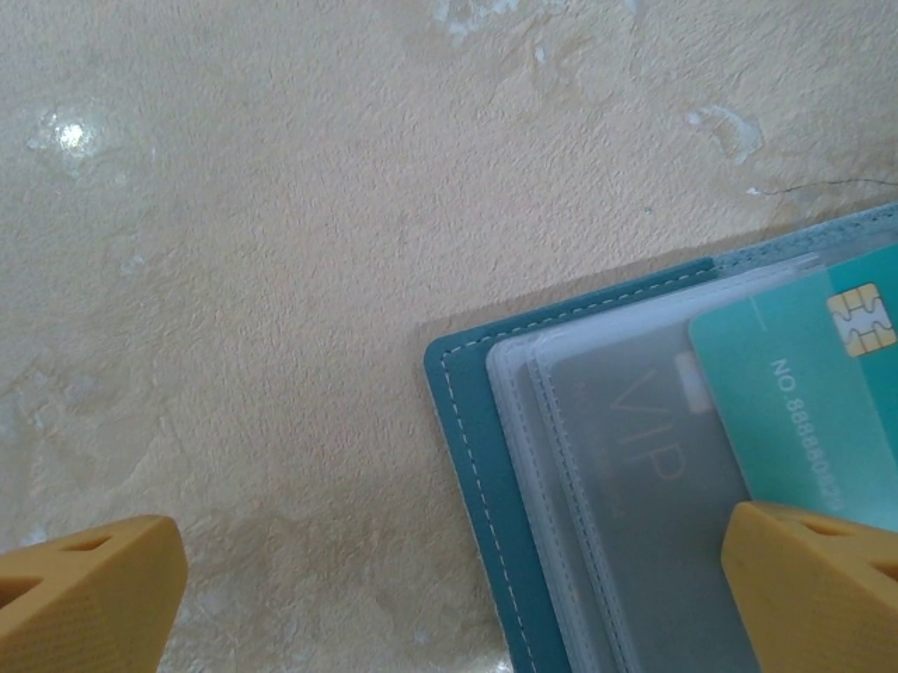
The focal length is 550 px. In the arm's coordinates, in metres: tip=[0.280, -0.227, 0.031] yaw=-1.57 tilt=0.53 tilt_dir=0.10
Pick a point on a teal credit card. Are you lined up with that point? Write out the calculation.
Teal credit card: at (800, 358)
Going straight down, the gripper lands at: (452, 509)
Error right in the picture ≈ 0.060 m
Error up in the picture ≈ 0.031 m
Picture right, in the arm's axes = (cos(yaw), sin(yaw)) = (cos(-1.57), sin(-1.57)) = (0.001, -1.000)
Picture up, in the arm's axes = (-sin(yaw), cos(yaw)) = (1.000, 0.001)
Move = error right × picture right + error up × picture up = 0.060 × (0.001, -1.000) + 0.031 × (1.000, 0.001) = (0.031, -0.060) m
New position = tip + move = (0.280, -0.227) + (0.031, -0.060) = (0.311, -0.287) m
Length of the move = √(0.031² + (-0.060)²) = 0.068 m
Lined up (within 0.02 m)? 0.068 ≥ 0.02, so no
